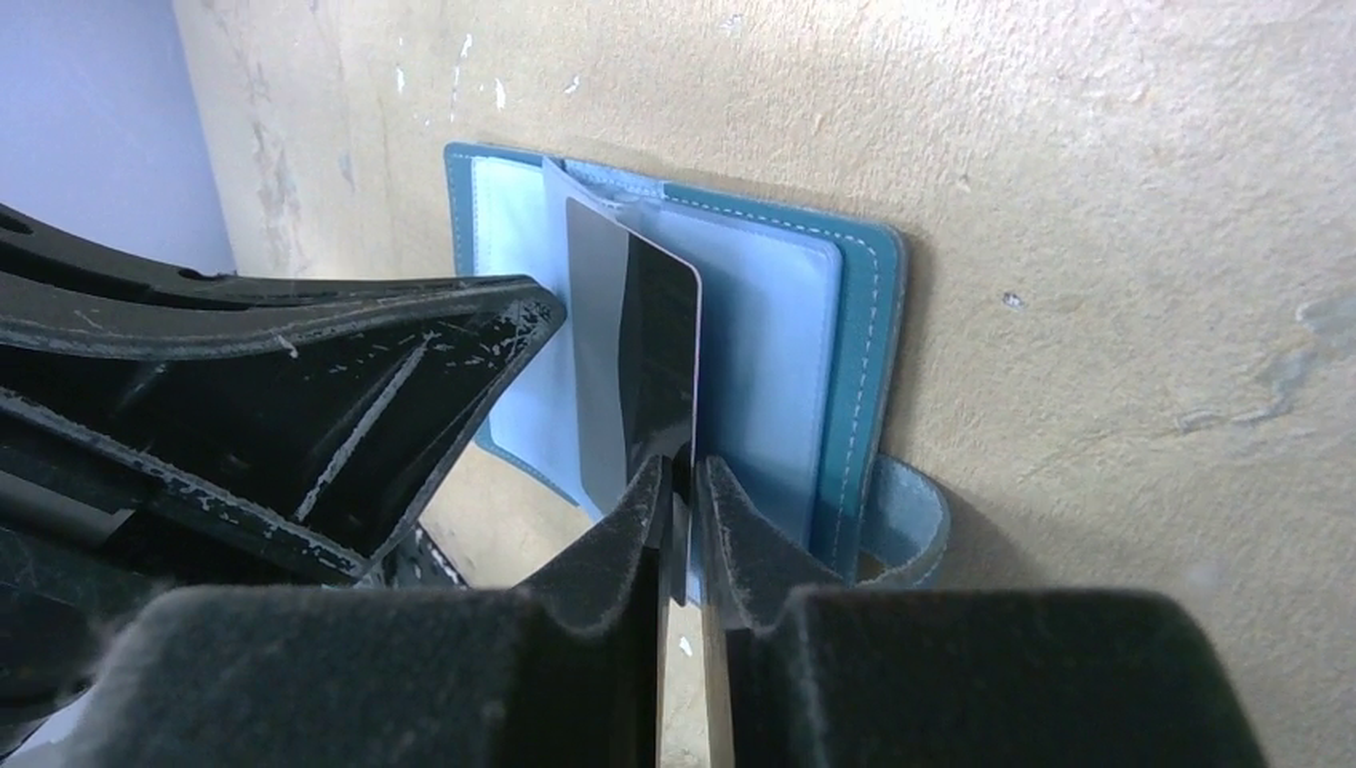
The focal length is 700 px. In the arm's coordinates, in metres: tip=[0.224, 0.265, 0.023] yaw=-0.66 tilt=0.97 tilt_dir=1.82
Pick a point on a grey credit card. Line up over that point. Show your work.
Grey credit card: pixel (634, 284)
Where the gripper would land: (733, 447)
Offset right in the picture ~ -0.018 m
Offset up in the picture ~ 0.037 m
Picture right, in the arm's axes = (cos(yaw), sin(yaw)) = (cos(-0.66), sin(-0.66)) = (0.790, -0.613)
Picture up, in the arm's axes = (-sin(yaw), cos(yaw)) = (0.613, 0.790)
Move = offset right * picture right + offset up * picture up = -0.018 * (0.790, -0.613) + 0.037 * (0.613, 0.790) = (0.008, 0.040) m
New position = tip + move = (0.224, 0.265) + (0.008, 0.040) = (0.232, 0.305) m
Length of the move = sqrt(0.008**2 + 0.040**2) = 0.041 m
Lined up before the move (within 0.02 m)? 0.041 >= 0.02, so no
